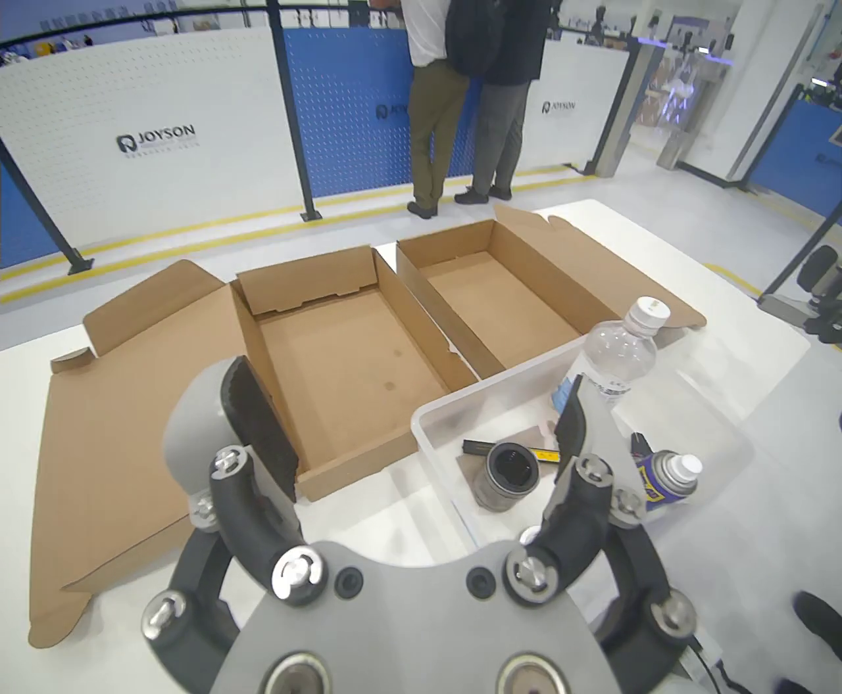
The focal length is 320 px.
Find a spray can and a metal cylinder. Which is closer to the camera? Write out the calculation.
Spray can: at (671, 476), depth ≈ 26.1 cm
Metal cylinder: at (507, 476), depth ≈ 30.4 cm
Compare the depths: 26.1 < 30.4
Closer: spray can
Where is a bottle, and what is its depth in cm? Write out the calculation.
Location: (618, 353)
Opposite edges: (588, 334), (633, 379)
Apparent size = √((633 - 588)² + (379 - 334)²) = 64 px
Physical size ≈ 6.0 cm
Distance = focal length · physical size / apparent size = 320 · 6.0 / 64 = 30.0 cm
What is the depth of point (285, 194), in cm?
217.6
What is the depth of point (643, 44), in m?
2.397
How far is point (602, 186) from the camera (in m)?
2.930
